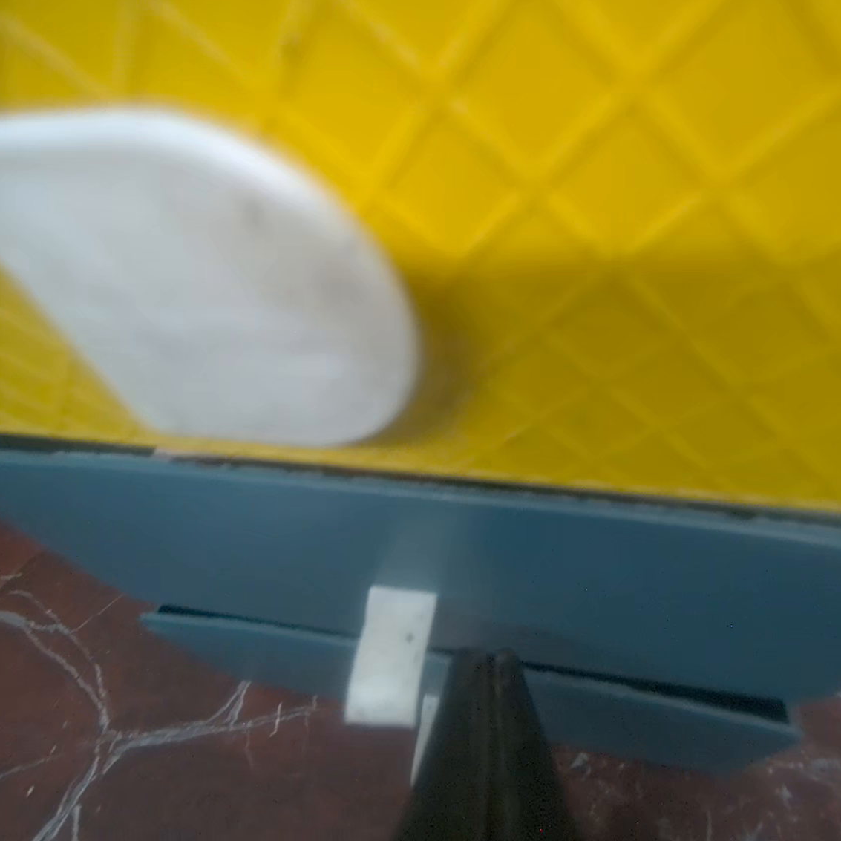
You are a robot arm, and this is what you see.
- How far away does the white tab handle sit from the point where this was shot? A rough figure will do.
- 93 mm
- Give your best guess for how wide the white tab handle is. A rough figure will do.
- 13 mm
